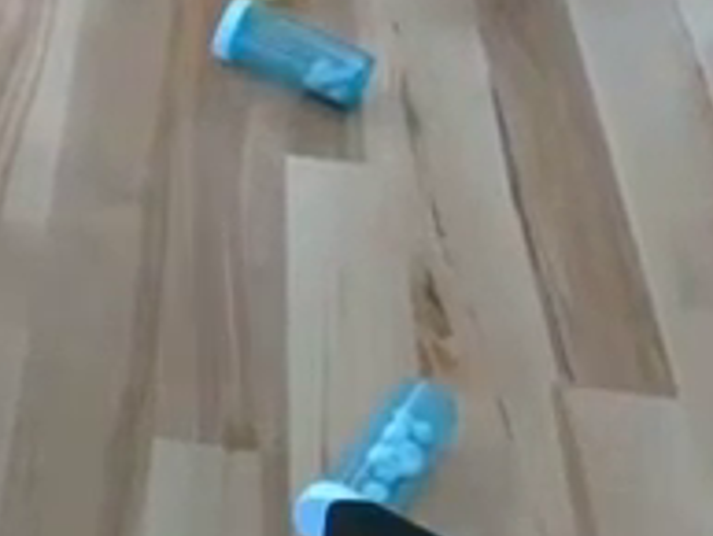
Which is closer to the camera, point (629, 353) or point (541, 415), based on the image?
point (541, 415)

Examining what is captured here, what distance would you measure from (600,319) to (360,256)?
8.6 centimetres

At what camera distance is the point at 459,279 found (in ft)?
1.50

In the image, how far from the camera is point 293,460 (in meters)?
0.38

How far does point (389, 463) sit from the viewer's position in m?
0.37

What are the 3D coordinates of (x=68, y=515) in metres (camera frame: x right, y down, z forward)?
(-0.085, 0.074, 0.345)

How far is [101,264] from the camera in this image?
41.9 cm

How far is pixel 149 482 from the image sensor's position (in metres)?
0.36

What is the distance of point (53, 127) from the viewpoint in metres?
0.46

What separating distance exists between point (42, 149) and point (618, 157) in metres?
0.23

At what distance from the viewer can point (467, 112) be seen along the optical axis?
527 mm

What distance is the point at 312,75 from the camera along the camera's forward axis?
503 millimetres

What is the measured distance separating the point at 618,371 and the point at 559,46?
0.19 m

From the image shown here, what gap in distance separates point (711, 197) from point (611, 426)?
0.14 meters

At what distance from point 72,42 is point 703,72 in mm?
278

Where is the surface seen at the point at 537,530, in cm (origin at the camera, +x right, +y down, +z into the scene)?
(5.3, 8.1, 38.5)

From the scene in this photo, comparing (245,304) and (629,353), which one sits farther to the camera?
(629,353)

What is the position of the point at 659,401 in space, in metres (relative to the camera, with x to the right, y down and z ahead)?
(0.097, 0.046, 0.436)

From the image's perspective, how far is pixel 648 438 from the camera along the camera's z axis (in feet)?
1.39

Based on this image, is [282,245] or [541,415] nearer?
[541,415]

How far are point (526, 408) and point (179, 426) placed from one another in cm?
11.7
